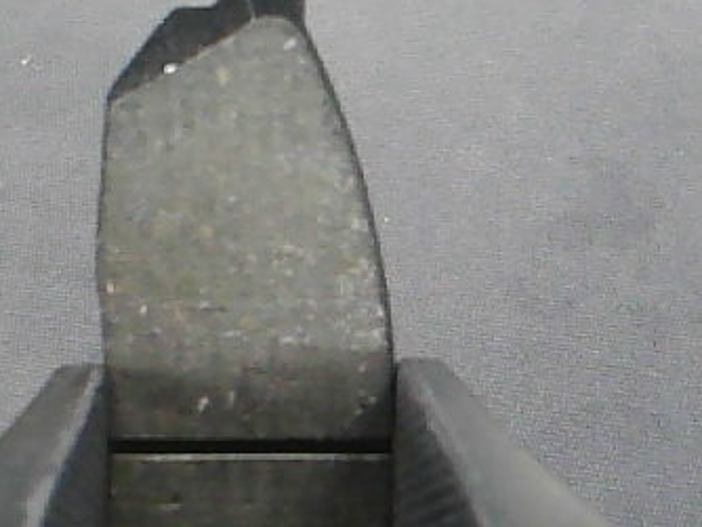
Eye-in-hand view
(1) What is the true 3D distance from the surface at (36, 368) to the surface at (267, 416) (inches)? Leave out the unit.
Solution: 12.3
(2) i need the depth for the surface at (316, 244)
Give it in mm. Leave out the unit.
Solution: 118
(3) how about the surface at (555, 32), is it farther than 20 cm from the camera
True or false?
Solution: True
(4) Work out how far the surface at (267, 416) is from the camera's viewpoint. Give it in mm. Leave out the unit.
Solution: 119
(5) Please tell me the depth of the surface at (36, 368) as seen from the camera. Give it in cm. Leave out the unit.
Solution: 40.9
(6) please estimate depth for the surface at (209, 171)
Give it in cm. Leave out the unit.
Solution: 11.6
